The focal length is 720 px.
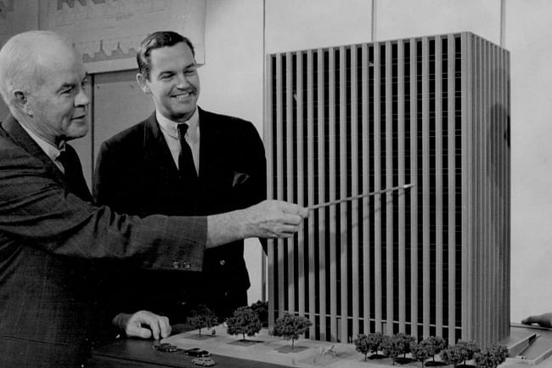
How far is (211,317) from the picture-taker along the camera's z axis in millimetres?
3547

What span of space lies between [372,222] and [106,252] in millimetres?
1208

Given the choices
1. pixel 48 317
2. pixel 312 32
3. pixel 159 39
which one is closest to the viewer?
pixel 48 317

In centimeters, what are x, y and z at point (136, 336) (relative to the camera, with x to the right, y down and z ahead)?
(-69, 75, 356)

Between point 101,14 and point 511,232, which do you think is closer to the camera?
point 511,232

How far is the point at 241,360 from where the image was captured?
3.11 m

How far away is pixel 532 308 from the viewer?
466 cm

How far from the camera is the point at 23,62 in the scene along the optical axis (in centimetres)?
329

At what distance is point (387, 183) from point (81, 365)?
1.62 metres

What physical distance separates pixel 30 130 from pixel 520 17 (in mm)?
3057

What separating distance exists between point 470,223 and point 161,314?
198 cm

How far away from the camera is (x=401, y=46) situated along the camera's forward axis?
3238 millimetres

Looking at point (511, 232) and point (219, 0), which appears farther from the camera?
point (219, 0)

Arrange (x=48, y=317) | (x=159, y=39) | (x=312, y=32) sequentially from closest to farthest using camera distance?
(x=48, y=317) < (x=159, y=39) < (x=312, y=32)

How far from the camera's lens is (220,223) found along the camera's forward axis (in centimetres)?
322

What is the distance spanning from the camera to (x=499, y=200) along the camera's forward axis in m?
3.50

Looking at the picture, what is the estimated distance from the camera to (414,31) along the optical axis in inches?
197

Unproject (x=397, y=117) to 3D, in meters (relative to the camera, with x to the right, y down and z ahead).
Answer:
(0.55, -0.30, 3.26)

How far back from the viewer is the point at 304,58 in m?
3.52

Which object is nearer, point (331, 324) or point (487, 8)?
point (331, 324)

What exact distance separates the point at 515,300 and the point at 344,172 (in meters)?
1.97

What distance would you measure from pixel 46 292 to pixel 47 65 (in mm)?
1020

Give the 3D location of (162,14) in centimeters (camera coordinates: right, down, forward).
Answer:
(-91, -136, 582)
